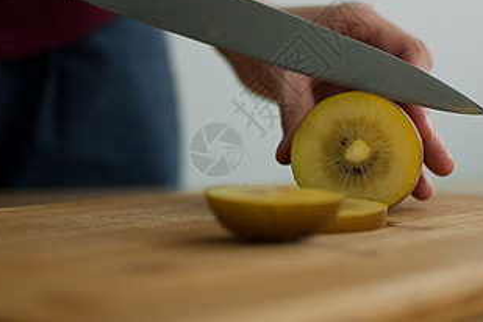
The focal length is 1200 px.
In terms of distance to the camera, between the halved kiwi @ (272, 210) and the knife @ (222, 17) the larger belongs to the knife.
